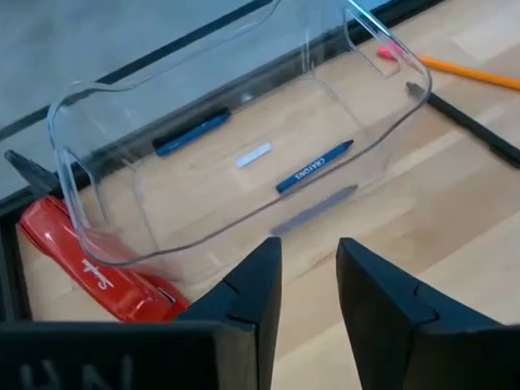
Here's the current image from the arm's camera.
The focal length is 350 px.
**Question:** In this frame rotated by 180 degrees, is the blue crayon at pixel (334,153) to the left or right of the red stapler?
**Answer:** left

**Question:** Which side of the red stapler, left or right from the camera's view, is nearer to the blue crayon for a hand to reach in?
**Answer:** right

